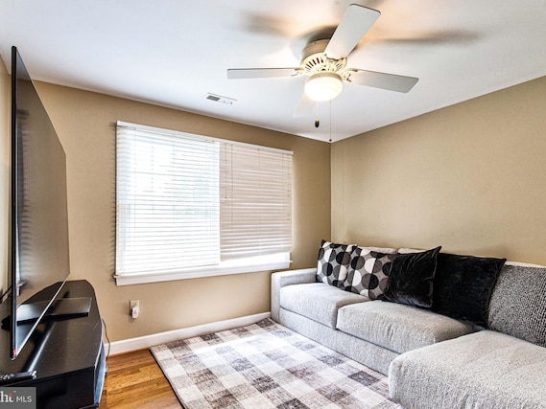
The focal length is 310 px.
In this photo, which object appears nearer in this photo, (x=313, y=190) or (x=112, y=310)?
(x=112, y=310)

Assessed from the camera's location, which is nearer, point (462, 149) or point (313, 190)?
point (462, 149)

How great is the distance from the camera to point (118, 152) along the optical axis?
2.79 meters

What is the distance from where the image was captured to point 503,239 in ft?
8.32

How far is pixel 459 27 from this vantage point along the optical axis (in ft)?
5.82

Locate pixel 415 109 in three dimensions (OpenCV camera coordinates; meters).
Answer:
(1.44, -0.96, 3.09)

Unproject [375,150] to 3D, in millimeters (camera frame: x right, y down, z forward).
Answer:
(1242, -650, 3707)

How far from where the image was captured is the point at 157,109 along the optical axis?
3024mm

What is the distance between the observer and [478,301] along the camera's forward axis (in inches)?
85.6

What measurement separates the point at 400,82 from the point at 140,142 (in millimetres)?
2270

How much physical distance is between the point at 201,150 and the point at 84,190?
1119 mm

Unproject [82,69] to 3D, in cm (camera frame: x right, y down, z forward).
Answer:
(-143, -101, 232)

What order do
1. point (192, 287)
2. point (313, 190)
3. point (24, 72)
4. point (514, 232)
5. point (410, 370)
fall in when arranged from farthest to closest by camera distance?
point (313, 190), point (192, 287), point (514, 232), point (410, 370), point (24, 72)

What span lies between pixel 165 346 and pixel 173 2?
273cm

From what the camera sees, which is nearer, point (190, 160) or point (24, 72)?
point (24, 72)

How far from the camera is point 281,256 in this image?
12.7 feet

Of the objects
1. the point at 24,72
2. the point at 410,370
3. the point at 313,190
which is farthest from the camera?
the point at 313,190

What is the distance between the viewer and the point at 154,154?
2958 millimetres

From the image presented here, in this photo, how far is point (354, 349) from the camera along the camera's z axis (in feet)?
8.34

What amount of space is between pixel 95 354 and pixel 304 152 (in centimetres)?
343

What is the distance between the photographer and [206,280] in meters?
3.23

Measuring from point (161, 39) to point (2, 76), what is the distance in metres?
1.13

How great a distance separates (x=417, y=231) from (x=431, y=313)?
1.05 metres
